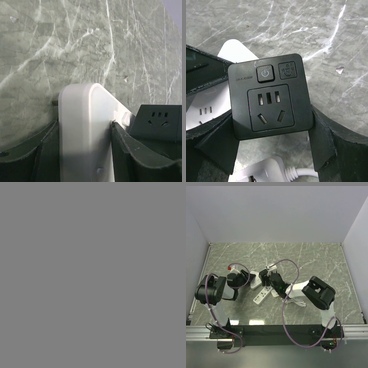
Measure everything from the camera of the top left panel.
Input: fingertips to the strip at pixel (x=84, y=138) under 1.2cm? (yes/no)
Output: No.
